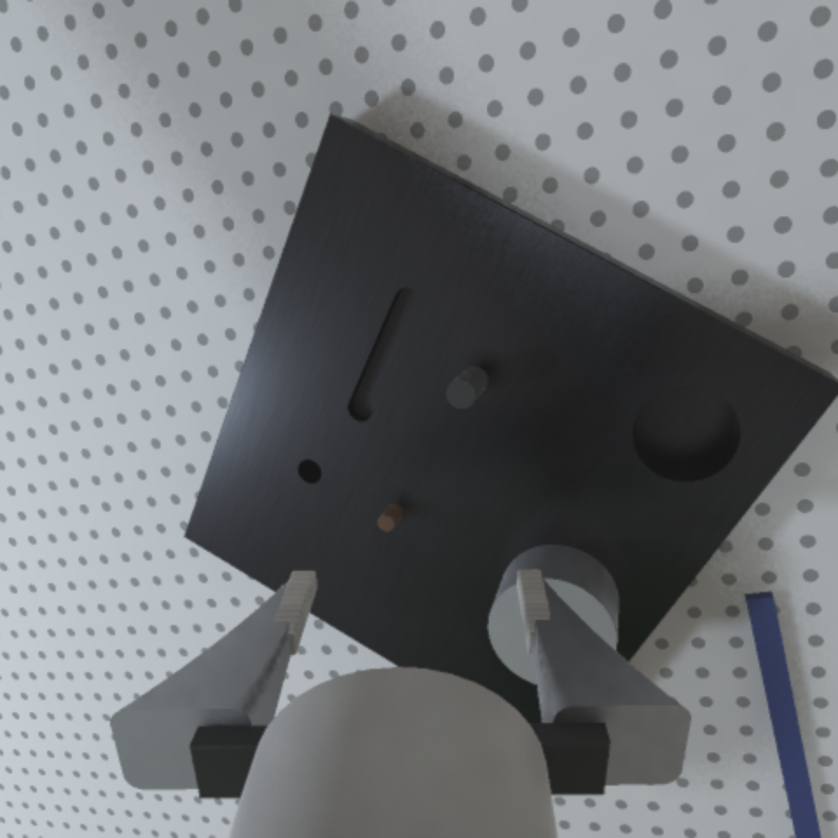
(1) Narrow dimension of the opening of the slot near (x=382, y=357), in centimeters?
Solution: 1.0 centimeters
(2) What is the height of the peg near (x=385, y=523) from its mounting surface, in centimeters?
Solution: 1.0 centimeters
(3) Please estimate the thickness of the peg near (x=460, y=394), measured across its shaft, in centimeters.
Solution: 0.9 centimeters
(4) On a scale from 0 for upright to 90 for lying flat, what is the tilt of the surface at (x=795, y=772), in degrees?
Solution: 90°
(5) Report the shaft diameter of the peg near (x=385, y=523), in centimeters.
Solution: 0.6 centimeters
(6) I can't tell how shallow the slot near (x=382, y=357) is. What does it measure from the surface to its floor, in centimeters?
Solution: 0.5 centimeters
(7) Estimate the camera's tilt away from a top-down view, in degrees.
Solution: 26°
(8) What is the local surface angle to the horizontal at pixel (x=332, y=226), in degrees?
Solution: 0°
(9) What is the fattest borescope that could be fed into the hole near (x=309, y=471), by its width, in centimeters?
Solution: 1.0 centimeters
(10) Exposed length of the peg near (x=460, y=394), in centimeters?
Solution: 1.8 centimeters
